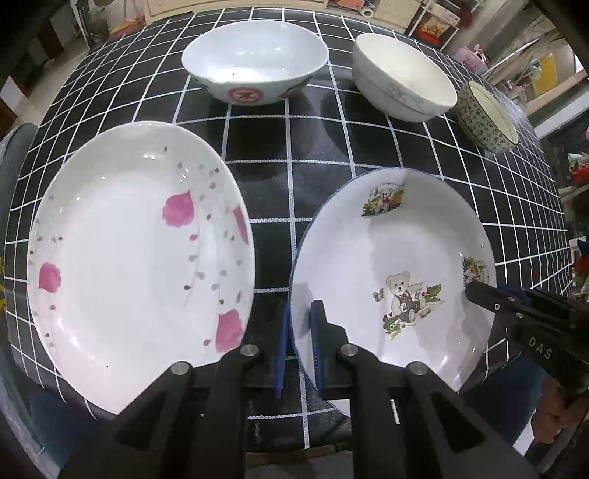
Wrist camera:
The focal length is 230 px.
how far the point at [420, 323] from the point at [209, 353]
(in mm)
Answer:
about 154 millimetres
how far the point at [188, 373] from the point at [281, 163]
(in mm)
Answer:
about 151 millimetres
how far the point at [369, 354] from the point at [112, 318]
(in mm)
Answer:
about 167 millimetres
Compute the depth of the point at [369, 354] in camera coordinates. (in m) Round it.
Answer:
about 0.07 metres
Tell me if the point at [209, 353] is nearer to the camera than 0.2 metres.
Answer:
yes
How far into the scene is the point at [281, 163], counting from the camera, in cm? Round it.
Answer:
about 16 centimetres
